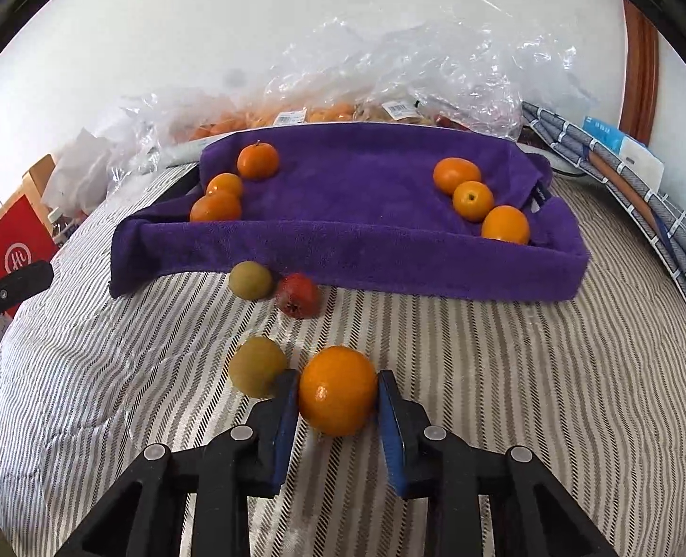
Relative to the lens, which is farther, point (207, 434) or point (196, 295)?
point (196, 295)

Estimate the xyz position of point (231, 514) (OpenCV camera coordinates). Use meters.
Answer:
(-0.022, 0.046, 0.041)

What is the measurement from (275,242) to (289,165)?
16.6 cm

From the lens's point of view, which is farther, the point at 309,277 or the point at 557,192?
the point at 557,192

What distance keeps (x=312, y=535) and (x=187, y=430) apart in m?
0.076

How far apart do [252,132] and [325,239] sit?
0.817ft

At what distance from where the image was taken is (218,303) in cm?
17.1

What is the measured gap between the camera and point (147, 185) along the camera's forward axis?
351mm

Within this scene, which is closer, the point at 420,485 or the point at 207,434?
the point at 420,485

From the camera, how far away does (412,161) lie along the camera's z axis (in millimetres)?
272

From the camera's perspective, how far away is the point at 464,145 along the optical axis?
268mm

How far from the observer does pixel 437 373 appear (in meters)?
0.127

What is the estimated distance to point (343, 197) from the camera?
23.3 cm

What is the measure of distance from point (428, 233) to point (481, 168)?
0.566 feet

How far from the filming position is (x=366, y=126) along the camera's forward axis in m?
0.291

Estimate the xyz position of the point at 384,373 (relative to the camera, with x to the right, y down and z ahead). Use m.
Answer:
(0.016, 0.036, 0.108)

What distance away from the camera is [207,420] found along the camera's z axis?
116 millimetres

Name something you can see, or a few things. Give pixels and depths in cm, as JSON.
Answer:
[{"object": "red fruit", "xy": [298, 295], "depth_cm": 14.7}, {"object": "purple towel tray", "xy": [346, 261], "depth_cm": 15.8}, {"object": "striped bed cover", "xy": [521, 407], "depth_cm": 10.9}, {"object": "yellow-green fruit", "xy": [256, 366], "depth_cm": 11.7}]
